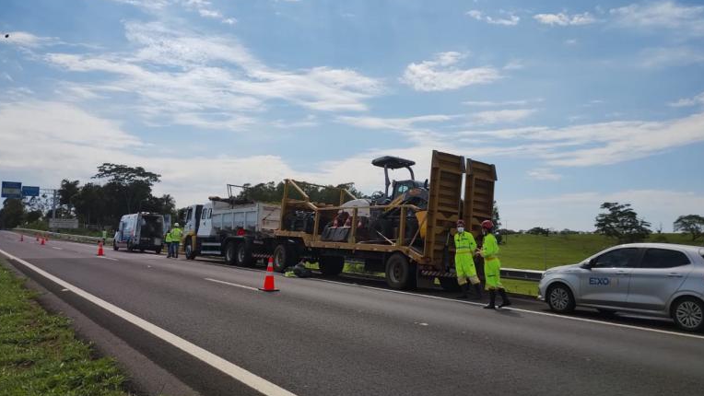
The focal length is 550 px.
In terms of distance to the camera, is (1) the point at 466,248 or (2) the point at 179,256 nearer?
(1) the point at 466,248

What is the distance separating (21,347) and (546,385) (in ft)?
18.2

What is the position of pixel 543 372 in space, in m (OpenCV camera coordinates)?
(1.94, 1.77, 5.59)

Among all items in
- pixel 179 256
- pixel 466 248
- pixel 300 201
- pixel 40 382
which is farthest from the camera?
pixel 179 256

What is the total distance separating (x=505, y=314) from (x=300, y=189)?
11827 mm

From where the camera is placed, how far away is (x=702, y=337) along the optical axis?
26.9 ft

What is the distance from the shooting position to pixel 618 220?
50.0 metres

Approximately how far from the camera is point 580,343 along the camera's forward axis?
7291 mm

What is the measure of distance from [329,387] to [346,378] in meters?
0.32

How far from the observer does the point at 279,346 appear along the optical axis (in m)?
6.47

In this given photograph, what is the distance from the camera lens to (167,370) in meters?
5.35

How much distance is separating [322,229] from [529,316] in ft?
31.8

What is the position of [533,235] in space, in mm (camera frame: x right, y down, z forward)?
(22927, 4713, 69432)

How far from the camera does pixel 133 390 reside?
15.3ft

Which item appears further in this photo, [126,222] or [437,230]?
[126,222]

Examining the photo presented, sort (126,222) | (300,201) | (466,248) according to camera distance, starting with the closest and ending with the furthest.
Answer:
(466,248) < (300,201) < (126,222)

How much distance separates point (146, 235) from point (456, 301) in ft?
92.4

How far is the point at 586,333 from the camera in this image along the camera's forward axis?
319 inches

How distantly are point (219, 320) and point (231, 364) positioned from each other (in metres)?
2.68

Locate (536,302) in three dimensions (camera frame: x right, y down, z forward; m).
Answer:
(4.23, 2.40, 12.62)

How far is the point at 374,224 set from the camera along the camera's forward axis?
1585 cm

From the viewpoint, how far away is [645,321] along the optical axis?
1007 cm

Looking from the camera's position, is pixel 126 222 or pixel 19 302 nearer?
pixel 19 302
